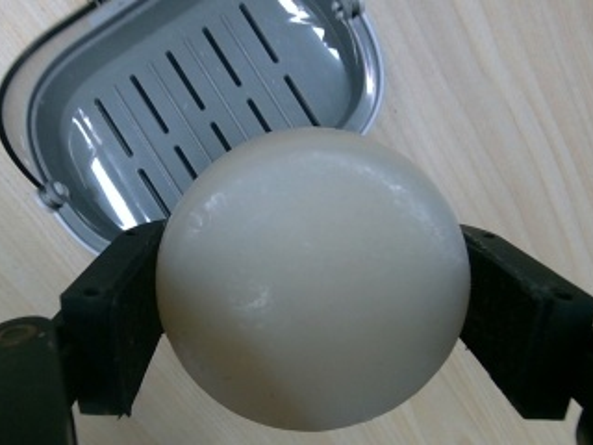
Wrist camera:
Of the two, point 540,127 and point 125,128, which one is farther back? point 540,127
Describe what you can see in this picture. A smooth, rounded, off-white object is between two black gripper jaws, above a light wood-grain surface where a grey slotted container with a thin dark handle sits.
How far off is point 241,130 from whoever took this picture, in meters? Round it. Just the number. 0.17
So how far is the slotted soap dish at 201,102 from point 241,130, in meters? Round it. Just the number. 0.02
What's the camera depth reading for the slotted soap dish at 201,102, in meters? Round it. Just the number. 0.17
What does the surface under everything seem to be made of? It seems to be made of pale wood or a wood-effect material.
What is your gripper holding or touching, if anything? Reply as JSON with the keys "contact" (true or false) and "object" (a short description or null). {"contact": true, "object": "smooth, rounded, off-white object"}
